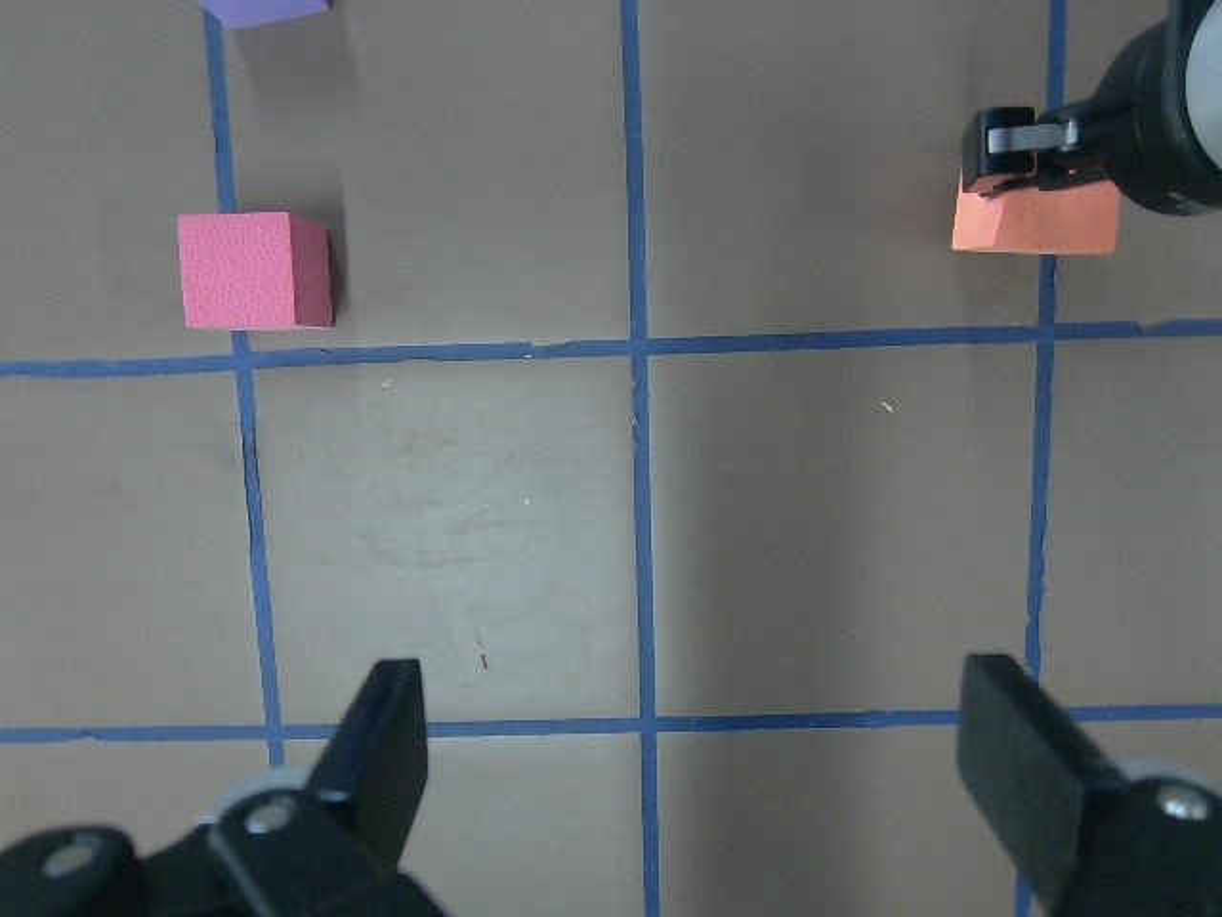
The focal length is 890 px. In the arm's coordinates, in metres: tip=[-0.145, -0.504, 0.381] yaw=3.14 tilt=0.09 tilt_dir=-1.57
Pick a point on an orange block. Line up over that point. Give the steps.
Orange block: pixel (1075, 220)
Where the gripper would land: (661, 443)
Error right in the picture ≈ 0.209 m
Error up in the picture ≈ 0.117 m
Picture right, in the arm's axes = (cos(yaw), sin(yaw)) = (cos(3.14), sin(3.14)) = (-1.000, 0.002)
Picture up, in the arm's axes = (-sin(yaw), cos(yaw)) = (-0.002, -1.000)
Move = error right × picture right + error up × picture up = 0.209 × (-1.000, 0.002) + 0.117 × (-0.002, -1.000) = (-0.209, -0.117) m
New position = tip + move = (-0.145, -0.504) + (-0.209, -0.117) = (-0.354, -0.621) m
Distance to move = √((-0.209)² + (-0.117)²) = 0.240 m
Lined up to begin with (within 0.02 m)? 0.240 ≥ 0.02, so no
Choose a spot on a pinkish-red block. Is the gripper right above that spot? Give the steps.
Pinkish-red block: pixel (256, 268)
Where the gripper would land: (661, 443)
Error right in the picture ≈ -0.212 m
Error up in the picture ≈ 0.103 m
Picture right, in the arm's axes = (cos(yaw), sin(yaw)) = (cos(3.14), sin(3.14)) = (-1.000, 0.002)
Picture up, in the arm's axes = (-sin(yaw), cos(yaw)) = (-0.002, -1.000)
Move = error right × picture right + error up × picture up = -0.212 × (-1.000, 0.002) + 0.103 × (-0.002, -1.000) = (0.212, -0.103) m
New position = tip + move = (-0.145, -0.504) + (0.212, -0.103) = (0.067, -0.607) m
Distance to move = √(0.212² + (-0.103)²) = 0.236 m
Lined up (within 0.02 m)? 0.236 ≥ 0.02, so no
